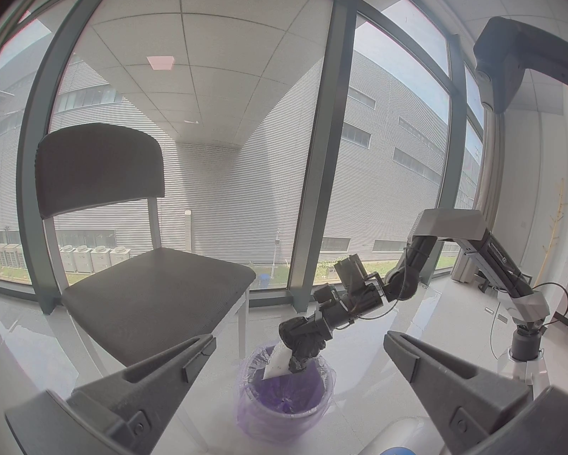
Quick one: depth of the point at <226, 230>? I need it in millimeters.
862mm
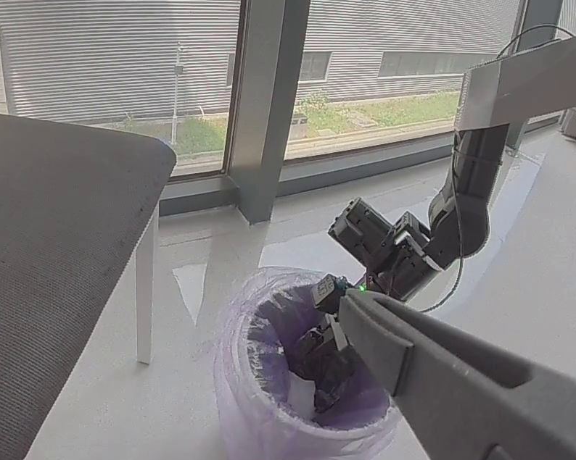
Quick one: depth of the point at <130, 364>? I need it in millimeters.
625mm
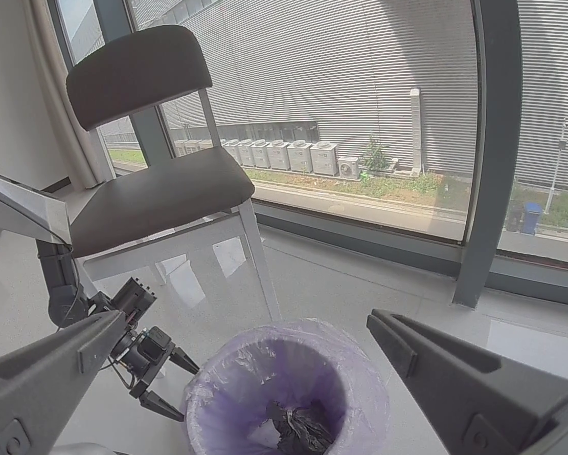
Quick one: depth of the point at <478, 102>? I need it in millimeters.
456mm
